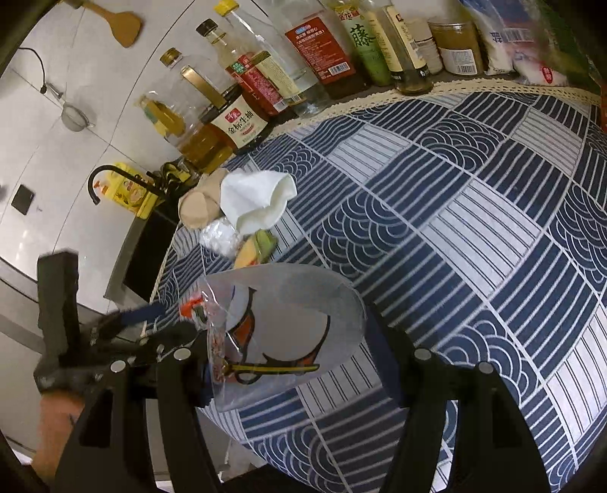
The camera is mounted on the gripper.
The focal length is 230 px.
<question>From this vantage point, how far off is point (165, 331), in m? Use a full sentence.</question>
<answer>In this image, the depth of point (165, 331) is roughly 0.152 meters.</answer>
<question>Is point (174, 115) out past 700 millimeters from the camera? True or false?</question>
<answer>false</answer>
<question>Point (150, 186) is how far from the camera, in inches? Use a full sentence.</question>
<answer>The range from the camera to point (150, 186) is 26.2 inches.</answer>
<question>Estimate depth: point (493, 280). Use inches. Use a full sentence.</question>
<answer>Measured from the camera, point (493, 280) is 4.4 inches away.</answer>
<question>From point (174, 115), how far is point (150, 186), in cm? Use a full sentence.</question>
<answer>From point (174, 115) to point (150, 186) it is 42.0 centimeters.</answer>
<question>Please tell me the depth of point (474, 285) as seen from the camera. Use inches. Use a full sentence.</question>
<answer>Point (474, 285) lies at roughly 4.7 inches from the camera.</answer>
